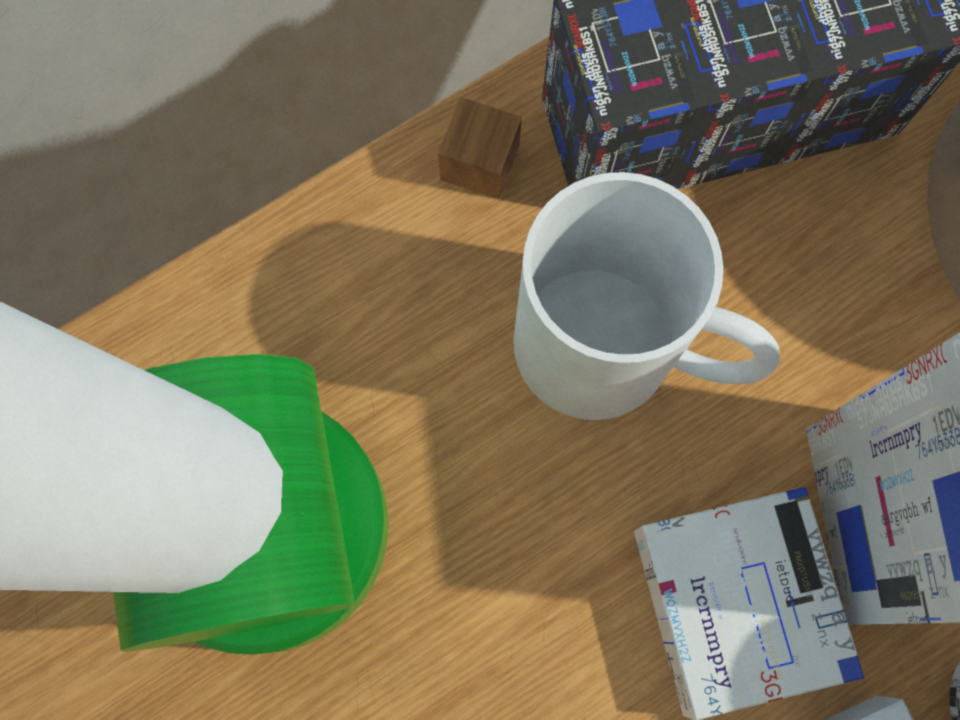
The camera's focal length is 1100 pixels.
how about the box at (747, 604), is it farther than 30 cm from the camera
(yes/no)
yes
What is the distance between the camera and the mug at (624, 298)? I need it in centimetres. Just the number.
52.5
Depth of pixel (141, 683) from the viewer? I need it in centimetres. Just the number.
48.6
What is the distance between the camera and the cube at (479, 147)? I need it in centimetres. Just the number.
51.5
Is pixel (875, 172) nearer than 20 cm to the camera or not? (yes/no)
no
Find the depth of pixel (591, 363). I need it in centimetres. Just the number.
41.5
Estimate how far from the lens pixel (319, 620) is. I need it in centimetres. Just the number.
45.9
Give the depth of pixel (854, 437) relative to the camera. I need it in centimetres. Just the number.
45.3
